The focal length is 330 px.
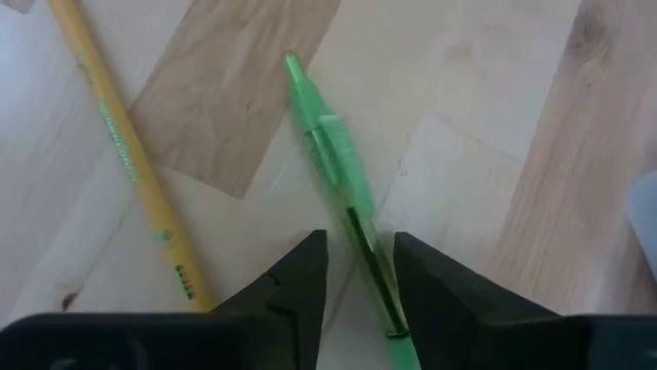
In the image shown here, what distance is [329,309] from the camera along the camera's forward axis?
0.327ft

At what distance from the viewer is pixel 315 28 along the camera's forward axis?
10.8 cm

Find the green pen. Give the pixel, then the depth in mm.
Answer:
[334,163], 102 mm

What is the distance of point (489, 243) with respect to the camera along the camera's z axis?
108 millimetres

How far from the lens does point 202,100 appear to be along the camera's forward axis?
10.1 cm

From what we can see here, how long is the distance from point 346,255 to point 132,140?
0.235 ft

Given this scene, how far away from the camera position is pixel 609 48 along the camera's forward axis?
0.122 metres

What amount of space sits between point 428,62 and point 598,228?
0.270 feet

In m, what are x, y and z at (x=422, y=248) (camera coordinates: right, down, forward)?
(0.026, 0.017, 0.091)

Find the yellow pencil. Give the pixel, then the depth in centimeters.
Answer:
(122, 154), 9.5 centimeters

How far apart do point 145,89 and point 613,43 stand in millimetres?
164

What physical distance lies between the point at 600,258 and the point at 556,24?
8.5 centimetres

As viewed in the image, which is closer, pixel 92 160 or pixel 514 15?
pixel 92 160

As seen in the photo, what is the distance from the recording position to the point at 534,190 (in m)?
0.112

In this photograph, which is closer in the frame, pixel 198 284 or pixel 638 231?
pixel 198 284

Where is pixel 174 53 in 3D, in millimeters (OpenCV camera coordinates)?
(-48, -41, 102)

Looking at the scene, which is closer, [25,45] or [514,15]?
[25,45]

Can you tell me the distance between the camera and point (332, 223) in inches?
4.03

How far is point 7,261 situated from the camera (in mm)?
90
